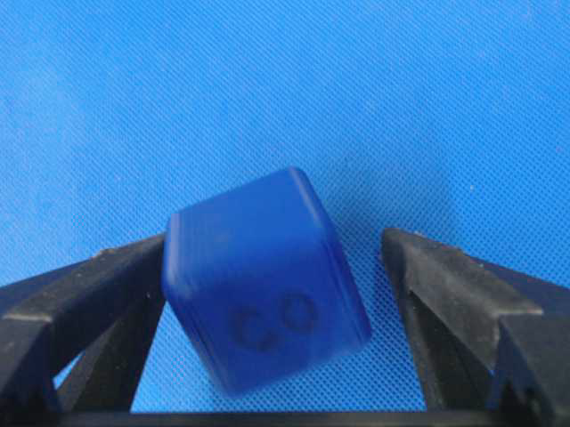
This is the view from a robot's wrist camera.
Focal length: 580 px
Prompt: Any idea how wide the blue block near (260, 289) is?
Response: About 3.8 cm, judging by the image.

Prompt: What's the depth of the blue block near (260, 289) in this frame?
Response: Depth: 12.2 cm.

